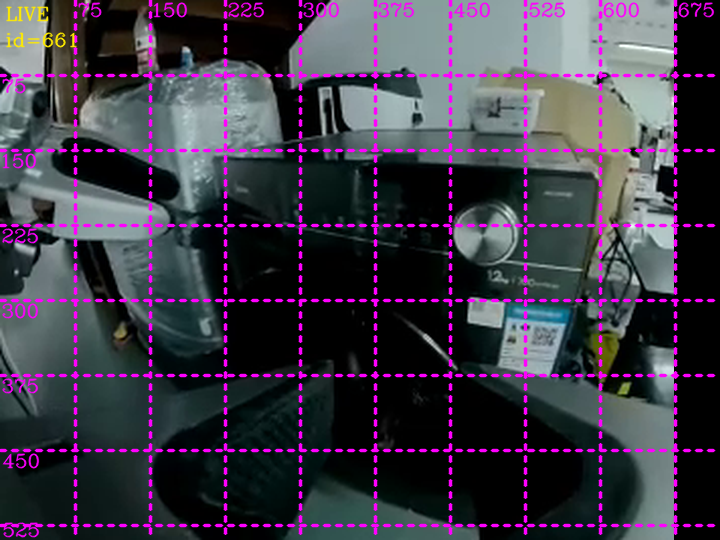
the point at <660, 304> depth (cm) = 45.2
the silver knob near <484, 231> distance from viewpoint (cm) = 26.5
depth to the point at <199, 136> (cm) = 77.4
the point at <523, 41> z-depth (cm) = 106.9
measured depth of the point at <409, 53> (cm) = 138.3
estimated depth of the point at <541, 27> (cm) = 98.9
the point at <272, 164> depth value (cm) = 41.9
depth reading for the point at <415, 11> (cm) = 124.3
